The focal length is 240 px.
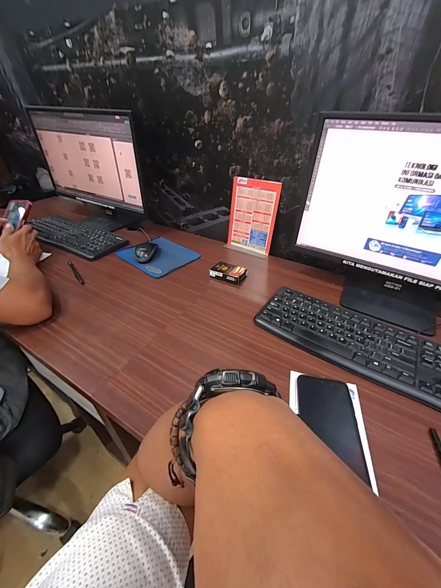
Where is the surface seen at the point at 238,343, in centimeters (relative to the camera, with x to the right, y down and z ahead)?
(3.5, 9.8, 47.1)

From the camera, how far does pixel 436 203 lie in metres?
0.432

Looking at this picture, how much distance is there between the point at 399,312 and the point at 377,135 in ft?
1.201

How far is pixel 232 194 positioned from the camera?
74.4cm

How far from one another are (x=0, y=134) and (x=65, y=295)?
1.411 meters

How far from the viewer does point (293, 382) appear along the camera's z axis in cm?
40.5

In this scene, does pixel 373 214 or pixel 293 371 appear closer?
pixel 293 371

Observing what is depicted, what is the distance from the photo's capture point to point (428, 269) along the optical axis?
0.484 metres

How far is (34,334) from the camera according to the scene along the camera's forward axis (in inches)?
19.30

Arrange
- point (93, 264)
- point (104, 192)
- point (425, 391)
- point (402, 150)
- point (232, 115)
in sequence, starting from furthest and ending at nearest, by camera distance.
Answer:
point (104, 192) → point (93, 264) → point (232, 115) → point (402, 150) → point (425, 391)

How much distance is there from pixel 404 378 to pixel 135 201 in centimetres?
85.0

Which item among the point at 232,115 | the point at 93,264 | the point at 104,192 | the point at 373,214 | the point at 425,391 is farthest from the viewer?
the point at 104,192

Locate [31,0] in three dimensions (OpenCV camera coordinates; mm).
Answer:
(-597, -927, 751)

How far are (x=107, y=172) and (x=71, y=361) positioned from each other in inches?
26.04

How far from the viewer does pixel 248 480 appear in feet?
0.241

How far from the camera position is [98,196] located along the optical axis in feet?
2.919

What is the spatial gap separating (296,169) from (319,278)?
0.967 ft

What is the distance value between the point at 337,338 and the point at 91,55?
111.2 centimetres

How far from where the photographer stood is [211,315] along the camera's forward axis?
21.23 inches

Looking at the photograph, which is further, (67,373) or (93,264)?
(93,264)

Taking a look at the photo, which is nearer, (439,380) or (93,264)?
(439,380)

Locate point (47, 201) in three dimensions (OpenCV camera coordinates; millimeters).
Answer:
(-886, -472, 1217)

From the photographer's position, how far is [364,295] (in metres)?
0.583
